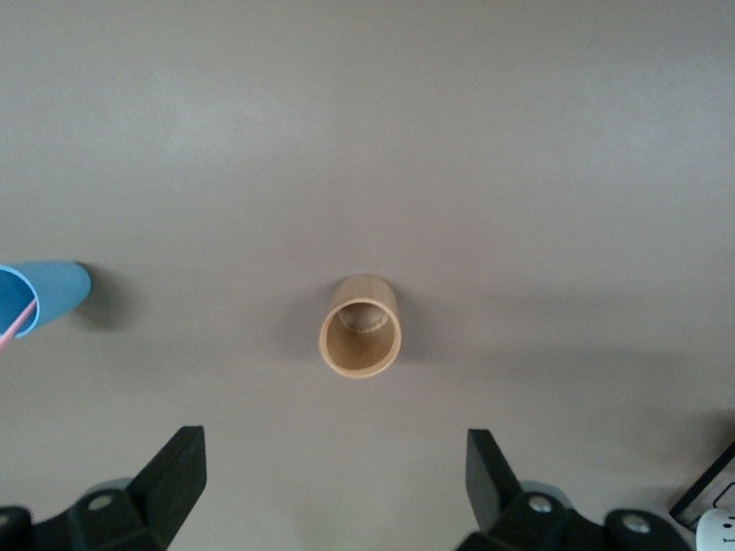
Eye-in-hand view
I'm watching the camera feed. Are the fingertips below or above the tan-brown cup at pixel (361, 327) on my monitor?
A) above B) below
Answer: B) below
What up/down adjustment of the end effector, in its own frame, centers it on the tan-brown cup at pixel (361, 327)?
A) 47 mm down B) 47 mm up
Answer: A) 47 mm down
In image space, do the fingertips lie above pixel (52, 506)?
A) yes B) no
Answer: A) yes
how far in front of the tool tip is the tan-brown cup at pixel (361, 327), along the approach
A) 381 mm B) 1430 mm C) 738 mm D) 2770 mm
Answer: A) 381 mm
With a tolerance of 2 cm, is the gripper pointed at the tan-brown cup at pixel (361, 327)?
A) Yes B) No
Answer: B) No
